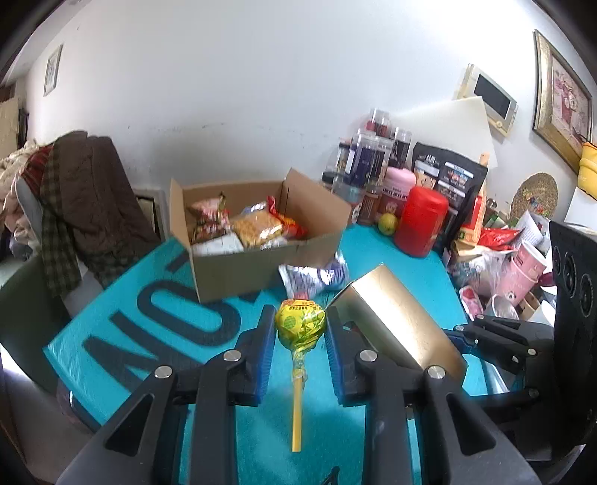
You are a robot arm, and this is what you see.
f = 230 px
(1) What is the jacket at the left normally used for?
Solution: Wearing to keep warm
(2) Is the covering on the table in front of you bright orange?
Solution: No, the table covering is turquoise.
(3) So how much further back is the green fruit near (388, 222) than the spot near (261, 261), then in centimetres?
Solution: 23.6 centimeters
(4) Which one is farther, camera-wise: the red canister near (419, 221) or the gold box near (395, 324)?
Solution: the red canister
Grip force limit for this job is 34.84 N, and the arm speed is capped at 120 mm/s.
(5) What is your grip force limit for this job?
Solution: Your grip force limit is 34.84 N.
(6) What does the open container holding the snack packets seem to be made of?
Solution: Cardboard
